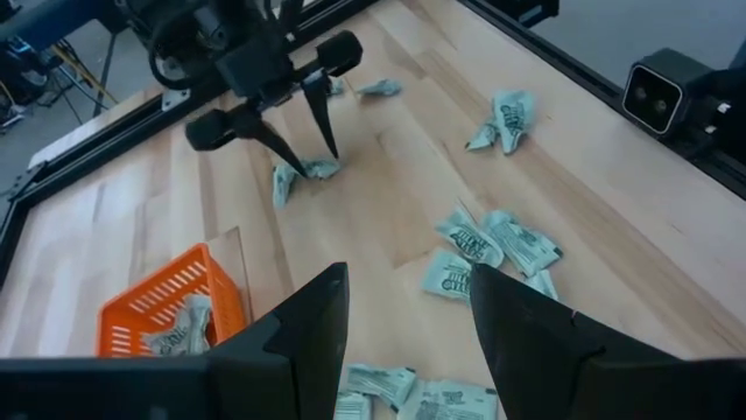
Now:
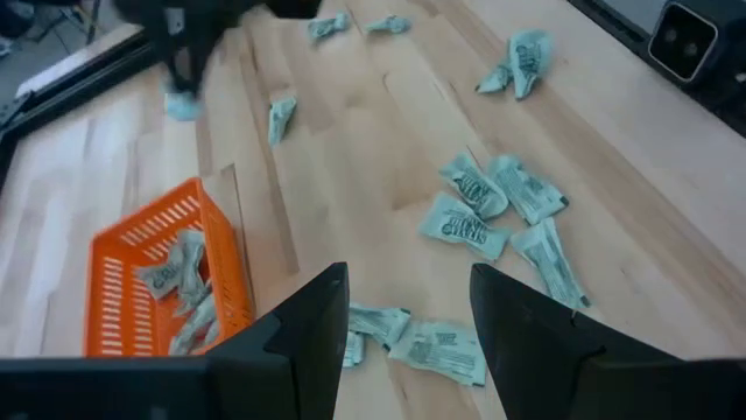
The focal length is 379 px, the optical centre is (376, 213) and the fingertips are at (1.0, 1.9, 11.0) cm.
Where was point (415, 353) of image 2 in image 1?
[422, 414]
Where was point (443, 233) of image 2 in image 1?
[443, 289]
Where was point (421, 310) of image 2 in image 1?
[426, 369]
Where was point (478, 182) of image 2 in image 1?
[474, 237]
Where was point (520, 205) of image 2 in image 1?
[516, 258]
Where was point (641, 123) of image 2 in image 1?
[624, 173]
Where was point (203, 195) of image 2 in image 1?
[209, 259]
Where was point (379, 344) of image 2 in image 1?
[386, 405]
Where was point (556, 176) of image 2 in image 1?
[548, 228]
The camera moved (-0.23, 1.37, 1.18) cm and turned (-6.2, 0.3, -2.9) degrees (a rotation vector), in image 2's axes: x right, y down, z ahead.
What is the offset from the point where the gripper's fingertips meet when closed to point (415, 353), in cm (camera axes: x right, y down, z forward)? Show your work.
Same point in image 1: (422, 414)
Lens distortion: small, but the parallax is too slight for a reliable depth
Depth ≈ 23.7 cm
Right of the camera = (x - centre x) × depth / focal length = (415 - 376) × 23.7 / 379 = 2.4 cm
Down from the camera = (y - centre y) × depth / focal length = (353 - 213) × 23.7 / 379 = 8.8 cm
From the fingertips = (right, down, depth) - fingertips = (2.4, 8.8, 23.7) - (1.0, 1.9, 11.0) = (1.4, 6.9, 12.7) cm
If I closed now, would that point be between the fingertips? no
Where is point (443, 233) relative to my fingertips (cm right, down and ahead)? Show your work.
Same point in image 1: (443, 289)
Lens distortion: small
Without the rotation = (443, 289) rotated by (6.2, -0.3, 2.9) degrees = (437, 250)
Shift in y = 250 - 233 = 17 px
Pixels from centre = 250 - 213 = 37 px
Depth = (focal length × move down - pixels from centre × move ahead) / shift = (379 × 1.37 - 37 × 1.18) / 17 = (519.23 - 43.66) / 17 = 475.57 / 17 = 28.0 cm
Right of the camera = (x - centre x) × depth / focal length = (443 - 376) × 28.0 / 379 = 4.9 cm
Down from the camera = (y - centre y) × depth / focal length = (233 - 213) × 28.0 / 379 = 1.5 cm
From the fingertips = (right, down, depth) - fingertips = (4.9, 1.5, 28.0) - (1.0, 1.9, 11.0) = (3.9, -0.4, 17.0) cm
If I closed now, would that point be between the fingertips? no
